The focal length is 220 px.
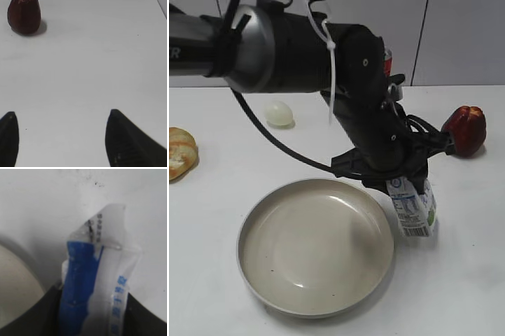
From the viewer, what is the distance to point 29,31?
1.501ft

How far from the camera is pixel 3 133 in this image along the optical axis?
88 mm

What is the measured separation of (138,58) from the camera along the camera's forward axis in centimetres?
43.8

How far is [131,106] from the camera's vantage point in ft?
1.198

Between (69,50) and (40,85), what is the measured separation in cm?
10.4

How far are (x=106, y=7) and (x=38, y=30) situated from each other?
186 millimetres

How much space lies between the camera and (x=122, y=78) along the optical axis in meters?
0.403

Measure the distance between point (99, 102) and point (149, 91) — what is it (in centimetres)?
8.9

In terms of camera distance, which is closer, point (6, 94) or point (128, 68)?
point (6, 94)

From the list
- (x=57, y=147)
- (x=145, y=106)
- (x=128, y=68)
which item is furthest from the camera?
(x=128, y=68)

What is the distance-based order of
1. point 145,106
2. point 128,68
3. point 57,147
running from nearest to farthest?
1. point 57,147
2. point 145,106
3. point 128,68

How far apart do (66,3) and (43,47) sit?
173mm

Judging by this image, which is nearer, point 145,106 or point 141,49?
point 145,106

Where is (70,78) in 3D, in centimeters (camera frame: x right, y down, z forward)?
(-2.4, -0.9, 39.9)

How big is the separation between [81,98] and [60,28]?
0.642ft

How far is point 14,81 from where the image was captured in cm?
39.0

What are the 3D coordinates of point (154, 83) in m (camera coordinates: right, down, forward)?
(0.124, 0.000, 0.398)

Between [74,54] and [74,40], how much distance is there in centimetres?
4.2

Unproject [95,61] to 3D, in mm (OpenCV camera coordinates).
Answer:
(23, -43, 429)

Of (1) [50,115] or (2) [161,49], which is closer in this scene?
(1) [50,115]

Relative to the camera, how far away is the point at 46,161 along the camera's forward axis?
1.015ft

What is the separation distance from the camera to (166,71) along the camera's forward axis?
41.8 cm

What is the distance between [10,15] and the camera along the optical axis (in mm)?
441
